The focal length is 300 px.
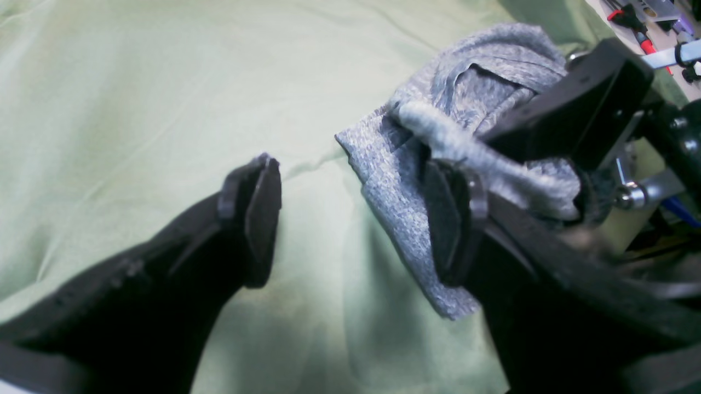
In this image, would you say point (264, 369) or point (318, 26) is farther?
point (318, 26)

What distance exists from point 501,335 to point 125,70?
11.79 inches

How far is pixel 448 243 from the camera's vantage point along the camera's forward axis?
85 mm

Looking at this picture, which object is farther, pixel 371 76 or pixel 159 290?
pixel 371 76

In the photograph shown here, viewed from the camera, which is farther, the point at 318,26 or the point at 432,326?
the point at 318,26

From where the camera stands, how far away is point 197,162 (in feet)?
0.713

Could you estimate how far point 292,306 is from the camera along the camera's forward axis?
19.3cm

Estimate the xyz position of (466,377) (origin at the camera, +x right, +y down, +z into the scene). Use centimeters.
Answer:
(7.5, 12.1, 20.2)

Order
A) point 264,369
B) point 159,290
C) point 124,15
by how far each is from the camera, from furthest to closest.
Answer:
point 124,15 > point 264,369 > point 159,290

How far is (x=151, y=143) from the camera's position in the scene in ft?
0.702

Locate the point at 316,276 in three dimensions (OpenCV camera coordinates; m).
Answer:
(-0.027, 0.052, 0.204)

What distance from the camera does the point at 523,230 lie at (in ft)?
0.228

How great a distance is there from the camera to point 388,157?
234 mm

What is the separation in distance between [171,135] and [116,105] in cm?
4.6

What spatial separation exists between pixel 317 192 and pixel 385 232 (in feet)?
0.197

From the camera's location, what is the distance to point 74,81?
0.710 ft

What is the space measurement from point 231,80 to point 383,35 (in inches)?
6.77

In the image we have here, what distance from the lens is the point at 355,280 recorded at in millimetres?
209

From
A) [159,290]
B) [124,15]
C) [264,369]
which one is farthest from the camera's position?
[124,15]

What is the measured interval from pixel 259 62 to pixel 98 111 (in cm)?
12.8

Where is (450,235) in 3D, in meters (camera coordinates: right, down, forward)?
(0.026, 0.010, 0.083)

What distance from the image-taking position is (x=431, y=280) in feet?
0.676

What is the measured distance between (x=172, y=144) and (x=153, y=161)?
0.057ft
